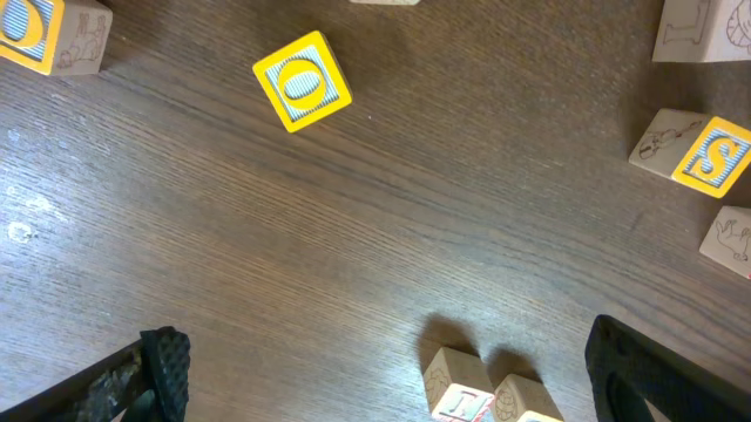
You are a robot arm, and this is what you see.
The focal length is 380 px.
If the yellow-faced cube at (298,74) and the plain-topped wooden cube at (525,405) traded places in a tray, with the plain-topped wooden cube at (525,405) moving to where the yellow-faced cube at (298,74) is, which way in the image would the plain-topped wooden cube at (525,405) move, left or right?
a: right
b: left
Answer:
b
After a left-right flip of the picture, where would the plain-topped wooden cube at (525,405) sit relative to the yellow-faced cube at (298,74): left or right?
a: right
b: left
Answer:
b
